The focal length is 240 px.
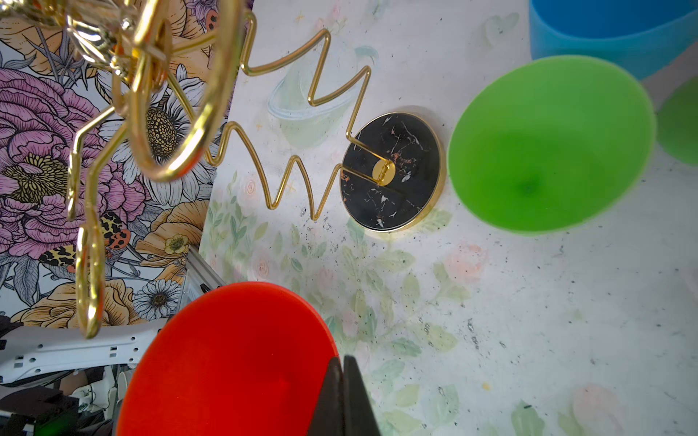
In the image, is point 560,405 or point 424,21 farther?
point 424,21

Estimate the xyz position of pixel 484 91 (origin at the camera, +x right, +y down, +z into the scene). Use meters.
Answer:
(0.081, -0.075, 0.139)

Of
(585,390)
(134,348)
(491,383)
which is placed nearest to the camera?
(585,390)

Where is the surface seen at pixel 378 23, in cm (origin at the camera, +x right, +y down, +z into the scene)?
(5.7, -30.4, 38.2)

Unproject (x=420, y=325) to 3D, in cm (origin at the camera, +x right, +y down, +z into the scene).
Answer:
(10.3, 11.5, 31.9)

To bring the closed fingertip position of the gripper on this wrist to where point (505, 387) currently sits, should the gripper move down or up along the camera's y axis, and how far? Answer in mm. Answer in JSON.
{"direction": "down", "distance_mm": 106}

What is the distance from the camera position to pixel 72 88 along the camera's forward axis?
476mm

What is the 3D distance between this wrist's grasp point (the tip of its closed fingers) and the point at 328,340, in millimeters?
15

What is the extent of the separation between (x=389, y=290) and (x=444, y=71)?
11.15 inches

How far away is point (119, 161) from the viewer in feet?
1.842

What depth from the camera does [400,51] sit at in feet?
1.170

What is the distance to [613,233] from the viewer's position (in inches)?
8.67

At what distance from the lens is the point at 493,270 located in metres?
0.273

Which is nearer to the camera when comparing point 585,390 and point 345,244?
point 585,390

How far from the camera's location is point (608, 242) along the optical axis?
222 mm

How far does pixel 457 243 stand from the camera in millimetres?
297

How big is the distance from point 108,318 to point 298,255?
59.6cm

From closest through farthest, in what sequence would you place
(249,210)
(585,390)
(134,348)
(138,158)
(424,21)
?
(138,158), (585,390), (424,21), (134,348), (249,210)

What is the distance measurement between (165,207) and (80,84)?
278 millimetres

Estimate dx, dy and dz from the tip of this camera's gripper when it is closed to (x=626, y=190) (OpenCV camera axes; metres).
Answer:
(0.123, -0.067, 0.011)

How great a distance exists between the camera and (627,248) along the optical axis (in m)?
0.215

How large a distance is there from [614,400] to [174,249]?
34.92 inches

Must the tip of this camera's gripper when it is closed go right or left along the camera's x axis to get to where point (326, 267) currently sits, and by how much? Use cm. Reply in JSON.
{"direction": "left", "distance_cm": 2.6}

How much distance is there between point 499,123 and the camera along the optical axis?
15.7 centimetres

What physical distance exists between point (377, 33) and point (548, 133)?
1.069ft

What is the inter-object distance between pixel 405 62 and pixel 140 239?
0.729 meters

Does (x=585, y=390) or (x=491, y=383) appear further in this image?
(x=491, y=383)
